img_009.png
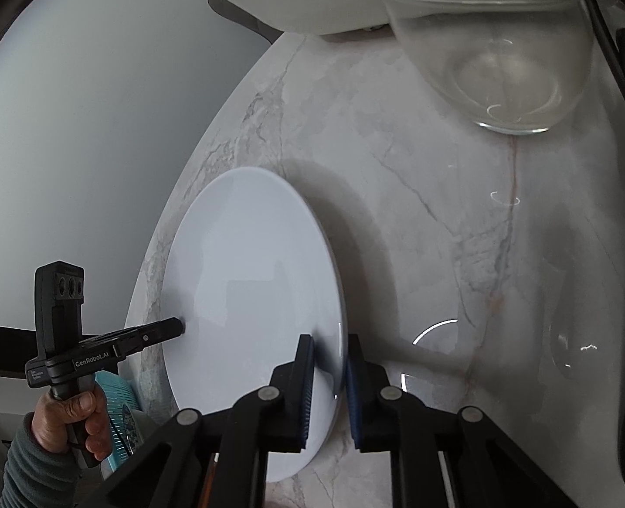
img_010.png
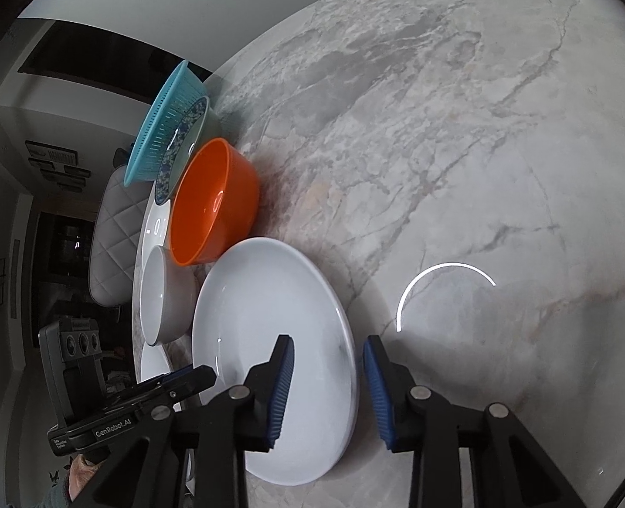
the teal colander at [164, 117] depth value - 0.31 m.
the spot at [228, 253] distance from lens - 0.19 m.
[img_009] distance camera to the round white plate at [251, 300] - 0.17 m.
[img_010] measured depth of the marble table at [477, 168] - 0.11 m.
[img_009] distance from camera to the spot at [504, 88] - 0.10 m.
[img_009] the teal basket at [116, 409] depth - 0.30 m.
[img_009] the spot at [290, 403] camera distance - 0.07 m.
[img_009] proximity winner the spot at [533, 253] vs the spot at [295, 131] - The spot at [533, 253].
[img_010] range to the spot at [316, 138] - 0.19 m.
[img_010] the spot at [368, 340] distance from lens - 0.11 m.
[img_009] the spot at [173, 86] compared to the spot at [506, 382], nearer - The spot at [506, 382].
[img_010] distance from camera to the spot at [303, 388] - 0.15 m.
